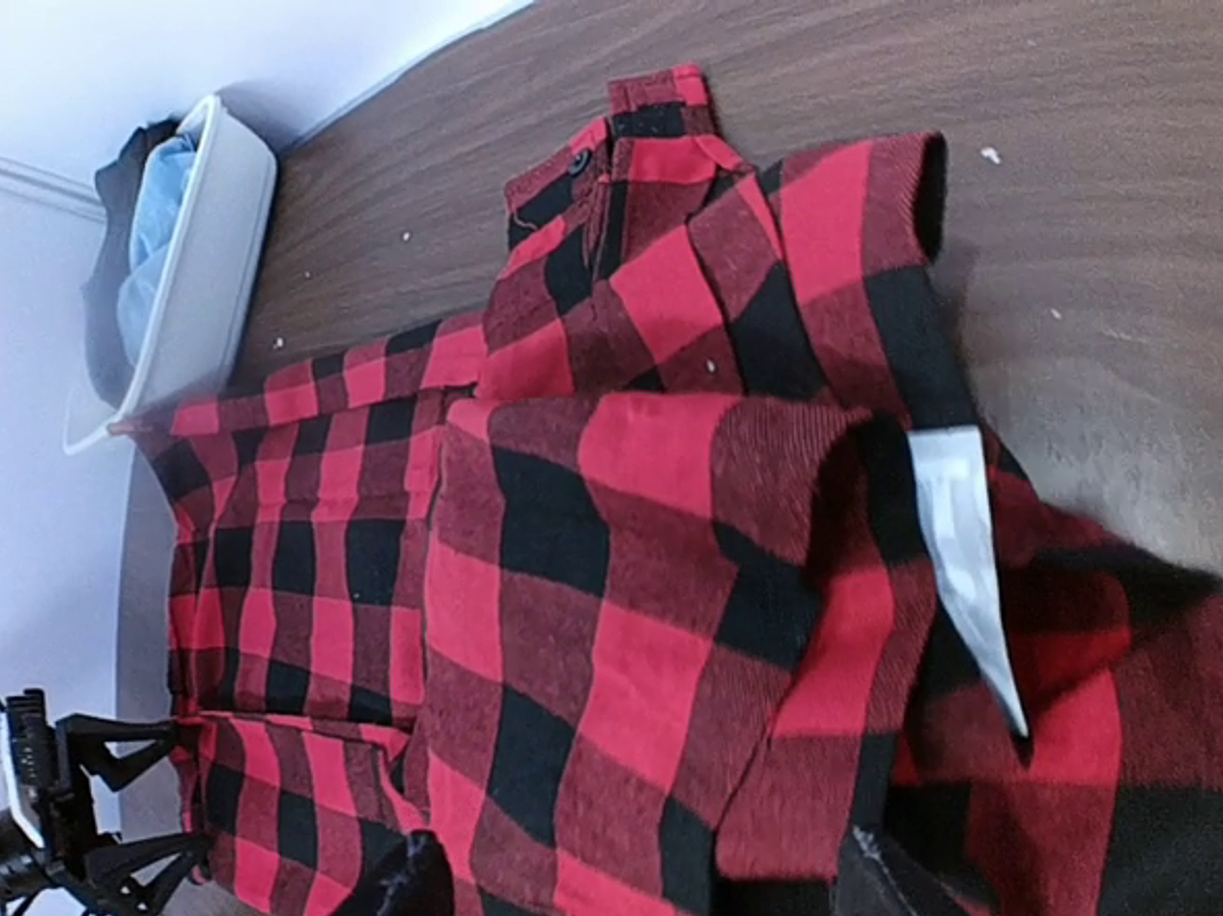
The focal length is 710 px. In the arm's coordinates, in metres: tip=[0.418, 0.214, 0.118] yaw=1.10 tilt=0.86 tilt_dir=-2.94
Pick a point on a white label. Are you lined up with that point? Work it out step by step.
White label: pixel (964, 544)
Where the gripper would land if it went straight down: (790, 802)
Error right in the image ≈ 0.036 m
Error up in the image ≈ 0.050 m
Image right, in the arm's axes = (cos(yaw), sin(yaw)) = (cos(1.10), sin(1.10)) = (0.454, 0.891)
Image up, in the arm's axes = (-sin(yaw), cos(yaw)) = (-0.891, 0.454)
Move = error right * image right + error up * image up = 0.036 * (0.454, 0.891) + 0.050 * (-0.891, 0.454) = (-0.028, 0.055) m
Goal = tip + move = (0.418, 0.214) + (-0.028, 0.055) = (0.390, 0.269) m
Distance to move = sqrt((-0.028)^2 + 0.055^2) = 0.062 m
Lined up (within 0.02 m)? 0.062 >= 0.02, so no
